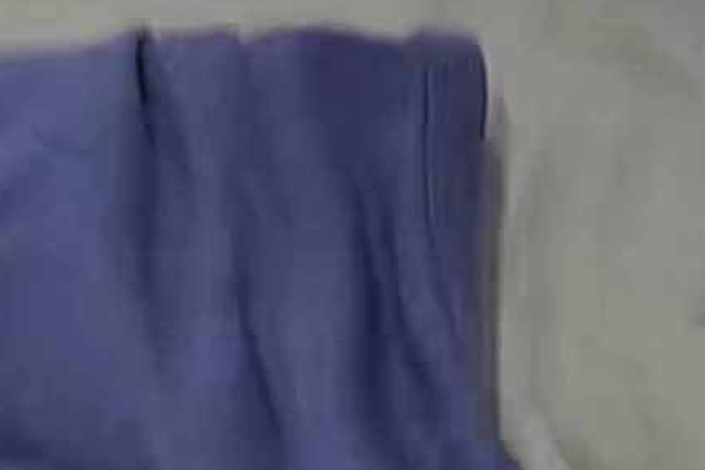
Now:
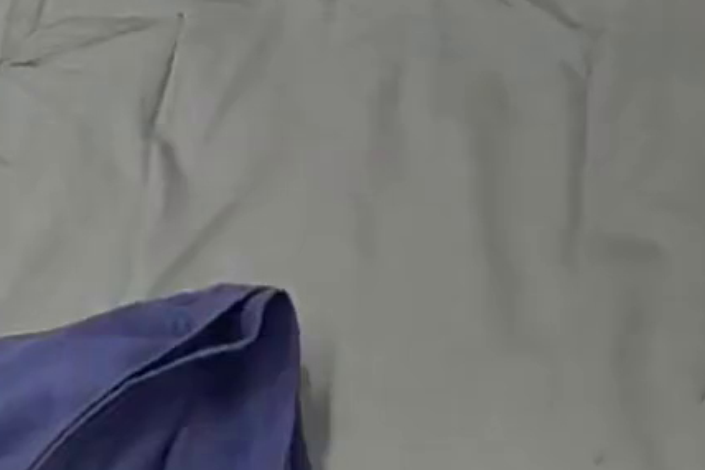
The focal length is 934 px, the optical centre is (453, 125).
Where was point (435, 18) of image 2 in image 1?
out of view
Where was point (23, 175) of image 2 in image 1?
out of view
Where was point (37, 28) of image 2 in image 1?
out of view
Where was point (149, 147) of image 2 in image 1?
out of view
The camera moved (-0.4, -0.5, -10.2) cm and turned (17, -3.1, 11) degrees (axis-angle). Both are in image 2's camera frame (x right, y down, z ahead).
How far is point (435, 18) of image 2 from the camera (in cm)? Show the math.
Match in image 1: out of view, so can't triangulate
Depth by eye ≈ 40.0 cm
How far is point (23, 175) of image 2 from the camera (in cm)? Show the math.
Match in image 1: out of view, so can't triangulate
Depth by eye ≈ 40.0 cm
